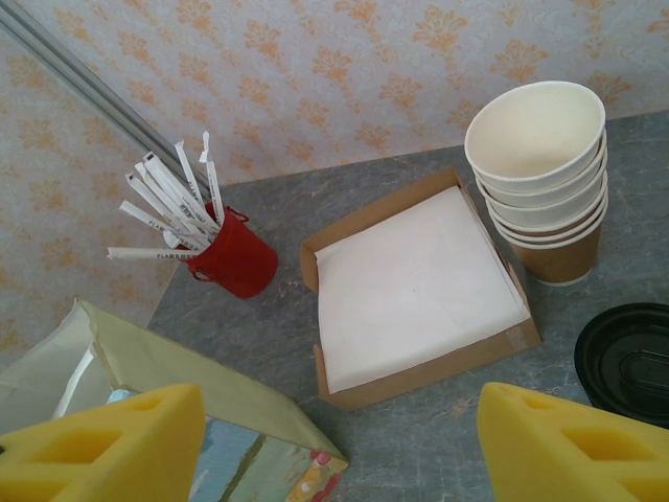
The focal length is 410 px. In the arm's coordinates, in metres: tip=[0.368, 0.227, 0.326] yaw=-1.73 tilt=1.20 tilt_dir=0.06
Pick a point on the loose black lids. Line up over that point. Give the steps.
Loose black lids: at (627, 361)
Spot straight below the gripper: below the image
Gap right in the image ≈ 0.091 m
Gap up in the image ≈ 0.092 m
Image right, in the arm's axes = (cos(yaw), sin(yaw)) = (cos(-1.73), sin(-1.73)) = (-0.159, -0.987)
Image up, in the arm's axes = (-sin(yaw), cos(yaw)) = (0.987, -0.159)
Move = gap right · image right + gap up · image up = 0.091 · (-0.159, -0.987) + 0.092 · (0.987, -0.159) = (0.076, -0.104) m
New position = tip + move = (0.368, 0.227) + (0.076, -0.104) = (0.444, 0.123) m
Distance to move = √(0.076² + (-0.104)²) = 0.129 m
Lined up already (within 0.02 m)? 0.129 ≥ 0.02, so no
